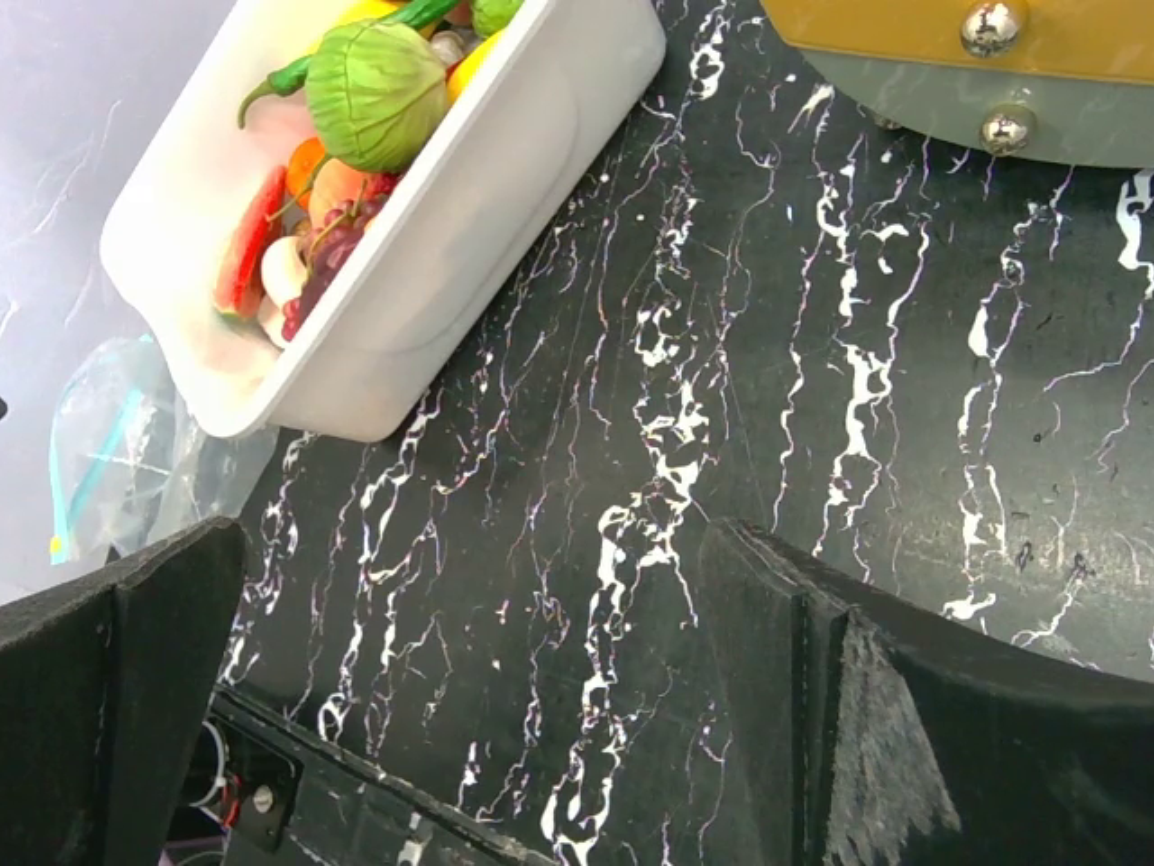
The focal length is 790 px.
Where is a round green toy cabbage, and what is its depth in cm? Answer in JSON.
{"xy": [375, 85], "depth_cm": 49.6}
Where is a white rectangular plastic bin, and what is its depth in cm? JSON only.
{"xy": [572, 64], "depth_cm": 47.9}
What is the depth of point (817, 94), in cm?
48.0
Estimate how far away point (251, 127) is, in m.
0.66
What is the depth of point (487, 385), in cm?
57.5
